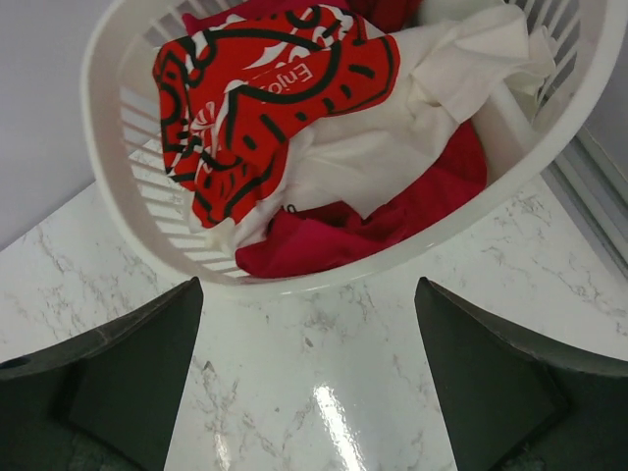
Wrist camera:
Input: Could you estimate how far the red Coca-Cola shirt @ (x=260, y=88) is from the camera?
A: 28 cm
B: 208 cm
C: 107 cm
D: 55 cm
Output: A
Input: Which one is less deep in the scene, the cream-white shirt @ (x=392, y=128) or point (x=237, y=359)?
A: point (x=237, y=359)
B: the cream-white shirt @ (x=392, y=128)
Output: B
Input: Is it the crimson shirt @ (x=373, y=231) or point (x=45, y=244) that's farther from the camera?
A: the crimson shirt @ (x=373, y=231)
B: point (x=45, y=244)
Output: B
